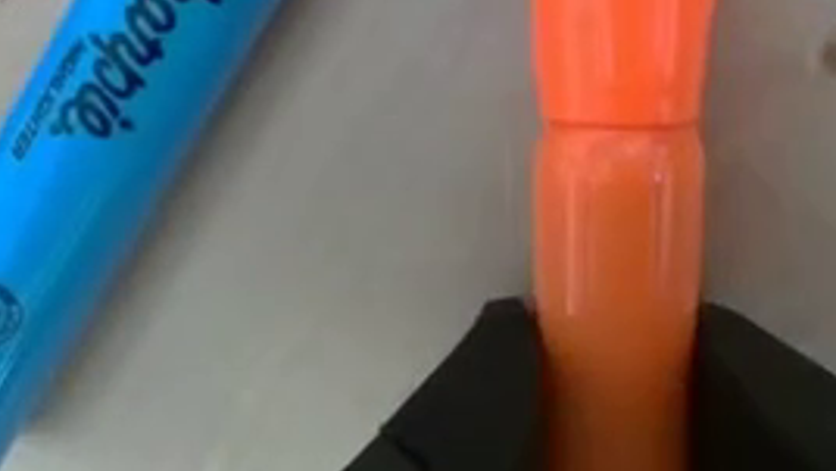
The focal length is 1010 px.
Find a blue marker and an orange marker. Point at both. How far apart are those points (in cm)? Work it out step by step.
Blue marker: pixel (160, 32), depth: about 8.6 cm
Orange marker: pixel (622, 1), depth: about 8.0 cm
Difference across the image: about 3.9 cm
Depth difference = 8.6 - 8.0 = 0.6 cm
Straight-line distance = sqrt(difference across the image^2 + depth difference^2) = sqrt(3.9^2 + 0.6^2) = 3.9 cm
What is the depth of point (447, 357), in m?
0.092
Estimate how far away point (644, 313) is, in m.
0.084
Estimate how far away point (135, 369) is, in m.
0.102
